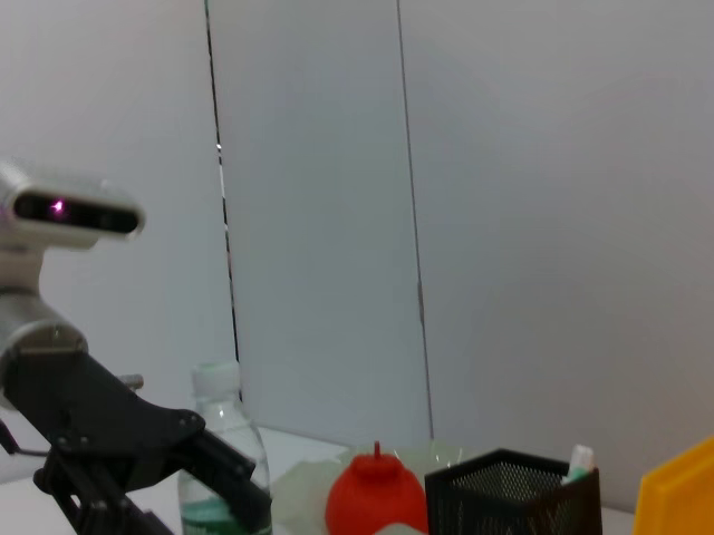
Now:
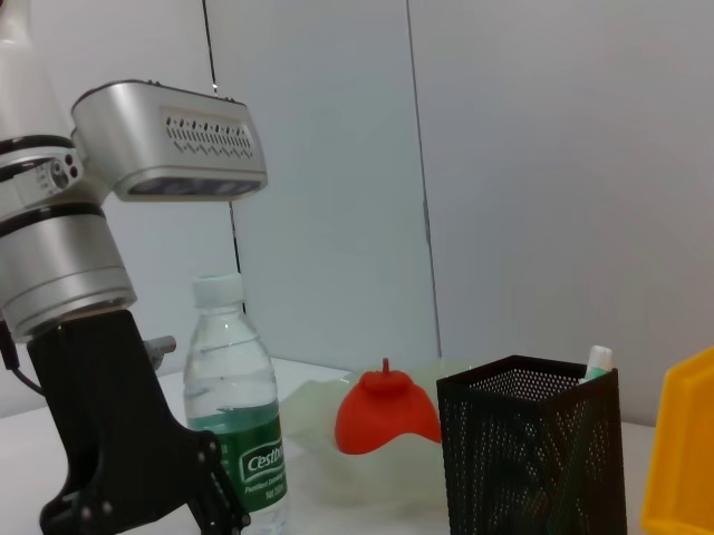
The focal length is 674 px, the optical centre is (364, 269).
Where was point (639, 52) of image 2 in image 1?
[621, 156]
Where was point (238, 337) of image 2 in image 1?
[232, 422]
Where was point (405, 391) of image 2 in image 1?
[396, 476]
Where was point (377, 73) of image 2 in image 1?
[376, 160]
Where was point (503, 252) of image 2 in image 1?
[494, 336]
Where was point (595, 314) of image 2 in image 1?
[583, 402]
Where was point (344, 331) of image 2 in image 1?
[337, 407]
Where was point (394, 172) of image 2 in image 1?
[390, 254]
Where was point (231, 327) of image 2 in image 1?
[226, 413]
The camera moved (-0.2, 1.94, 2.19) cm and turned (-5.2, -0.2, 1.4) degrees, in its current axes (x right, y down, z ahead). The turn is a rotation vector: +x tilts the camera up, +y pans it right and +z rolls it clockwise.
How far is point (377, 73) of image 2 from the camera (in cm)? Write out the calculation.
Same point in image 1: (376, 160)
Lens distortion: small
With the camera's turn undone = (376, 160) rotated by (5.2, 0.2, -1.4) degrees = (375, 96)
Disparity in y = 96 - 73 = 23 px
Pixels from centre = 96 - 269 = -173 px
Depth = (focal length * move down - pixels from centre * move ahead) / disparity = (674 * 1.94 - (-173) * 2.19) / 23 = (1307.56 - (-378.87)) / 23 = 1686.43 / 23 = 73.3 cm
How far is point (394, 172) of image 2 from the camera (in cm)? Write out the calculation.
Same point in image 1: (390, 254)
Lens distortion: small
With the camera's turn undone = (390, 254) rotated by (5.2, 0.2, -1.4) degrees = (391, 192)
Disparity in y = 192 - 172 = 20 px
Pixels from centre = 192 - 269 = -77 px
Depth = (focal length * move down - pixels from centre * move ahead) / disparity = (674 * 1.94 - (-77) * 2.19) / 20 = (1307.56 - (-168.63)) / 20 = 1476.19 / 20 = 73.8 cm
